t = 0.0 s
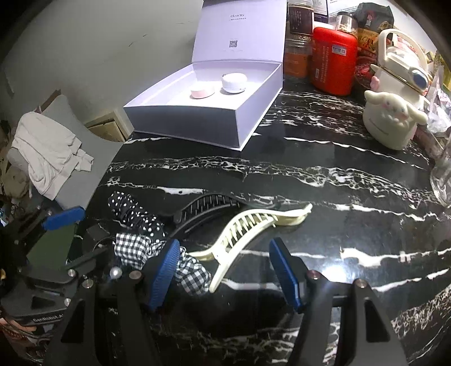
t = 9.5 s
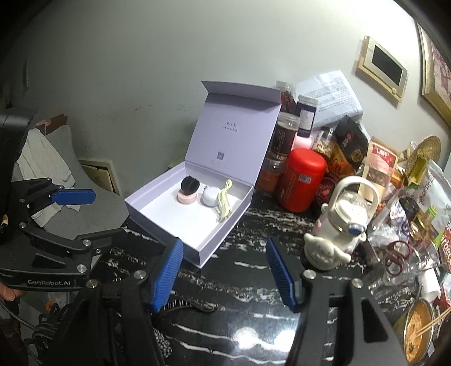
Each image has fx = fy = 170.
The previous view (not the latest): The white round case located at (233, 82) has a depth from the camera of 27.6 centimeters.
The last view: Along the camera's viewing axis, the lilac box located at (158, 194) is 44.3 centimeters out.
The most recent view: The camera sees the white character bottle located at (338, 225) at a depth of 24.0 centimeters.
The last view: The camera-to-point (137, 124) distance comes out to 62.9 centimeters.
